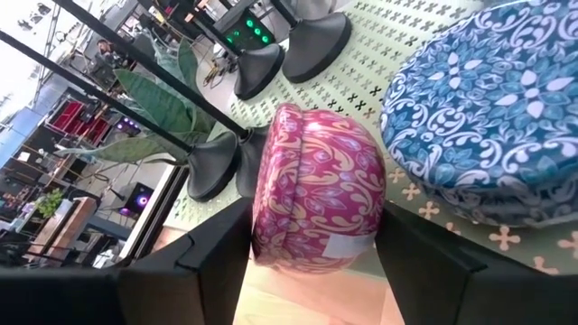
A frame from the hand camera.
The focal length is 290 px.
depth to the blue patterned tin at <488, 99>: 75 millimetres
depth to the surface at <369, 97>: 167 millimetres
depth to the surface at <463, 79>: 82 millimetres
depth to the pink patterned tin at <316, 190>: 82 millimetres
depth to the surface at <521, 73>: 71 millimetres
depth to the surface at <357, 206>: 83 millimetres
